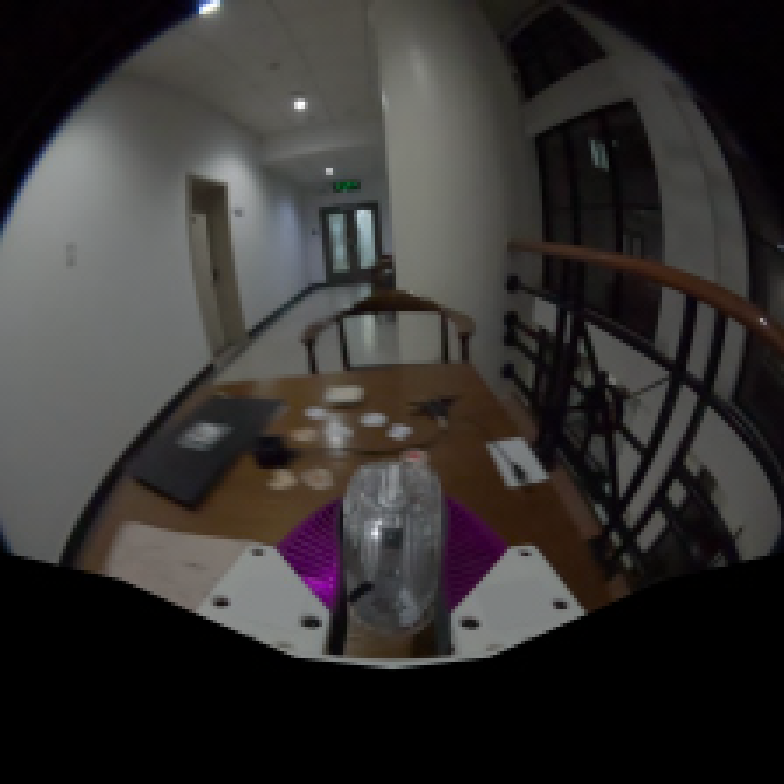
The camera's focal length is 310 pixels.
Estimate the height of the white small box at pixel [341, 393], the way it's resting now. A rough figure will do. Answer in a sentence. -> The white small box at pixel [341, 393] rises 16 millimetres from the table.
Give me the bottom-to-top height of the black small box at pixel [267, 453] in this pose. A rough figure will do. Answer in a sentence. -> In this pose, the height of the black small box at pixel [267, 453] is 30 millimetres.
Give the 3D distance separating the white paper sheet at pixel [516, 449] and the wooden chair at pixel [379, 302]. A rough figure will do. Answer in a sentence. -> The straight-line distance between the white paper sheet at pixel [516, 449] and the wooden chair at pixel [379, 302] is 1070 millimetres.
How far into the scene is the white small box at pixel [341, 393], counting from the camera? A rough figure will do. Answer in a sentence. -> The white small box at pixel [341, 393] lies at roughly 608 millimetres from the camera.
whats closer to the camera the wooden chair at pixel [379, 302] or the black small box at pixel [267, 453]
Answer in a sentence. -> Between the wooden chair at pixel [379, 302] and the black small box at pixel [267, 453], the one that comes first in depth is the black small box.
